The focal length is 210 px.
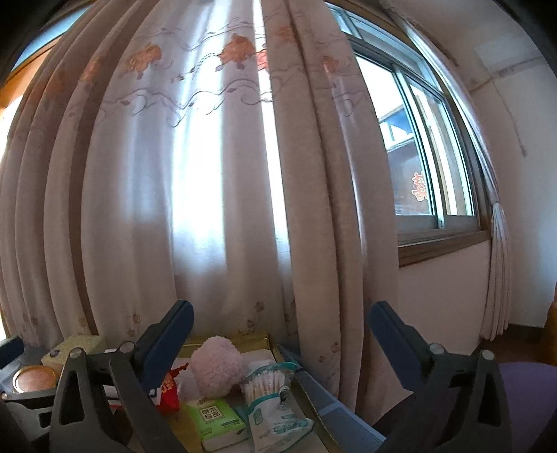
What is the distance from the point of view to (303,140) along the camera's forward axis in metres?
0.288

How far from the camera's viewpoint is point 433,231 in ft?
2.378

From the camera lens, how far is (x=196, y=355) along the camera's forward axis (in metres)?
0.217

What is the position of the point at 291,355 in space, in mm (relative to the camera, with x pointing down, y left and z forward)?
(211, -19, 352)

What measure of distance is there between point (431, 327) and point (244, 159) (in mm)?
843

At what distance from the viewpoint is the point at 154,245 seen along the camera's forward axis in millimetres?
310

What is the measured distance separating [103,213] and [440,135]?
1703mm

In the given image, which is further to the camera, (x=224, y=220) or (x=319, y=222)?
(x=224, y=220)

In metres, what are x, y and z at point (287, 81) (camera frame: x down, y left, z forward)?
(-0.267, -0.010, 0.288)

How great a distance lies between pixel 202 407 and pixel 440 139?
5.451 ft

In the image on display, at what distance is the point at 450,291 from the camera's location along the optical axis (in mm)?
681

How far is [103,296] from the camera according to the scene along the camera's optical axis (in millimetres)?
279

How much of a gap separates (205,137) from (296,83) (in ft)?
0.628

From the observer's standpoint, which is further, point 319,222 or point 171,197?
point 171,197

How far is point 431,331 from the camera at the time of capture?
62.5cm

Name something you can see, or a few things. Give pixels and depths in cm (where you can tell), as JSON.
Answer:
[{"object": "window", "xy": [428, 163]}, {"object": "red packet", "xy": [167, 387]}, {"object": "green tissue pack", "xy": [216, 421]}, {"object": "tray", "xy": [268, 336], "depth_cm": 34.4}, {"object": "pink cloth", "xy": [216, 365], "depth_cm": 19.9}, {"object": "swab bag", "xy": [268, 387], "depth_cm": 18.3}]

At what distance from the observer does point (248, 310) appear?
1.226 ft

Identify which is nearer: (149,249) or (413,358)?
(413,358)
